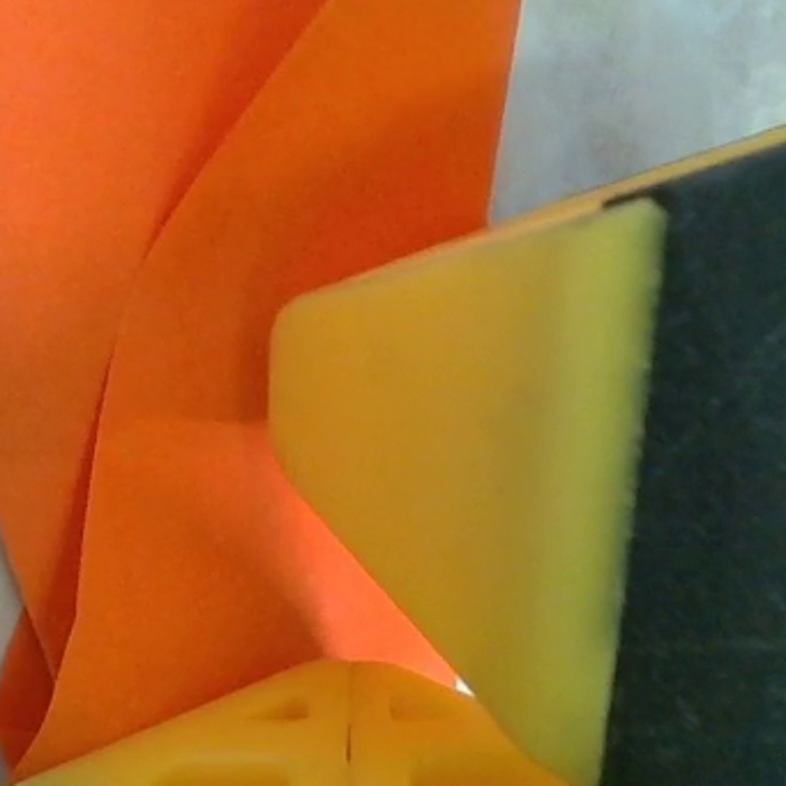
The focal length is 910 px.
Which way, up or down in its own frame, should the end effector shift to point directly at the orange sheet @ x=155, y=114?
Up
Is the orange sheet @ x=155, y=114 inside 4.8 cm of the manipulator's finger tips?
Nope
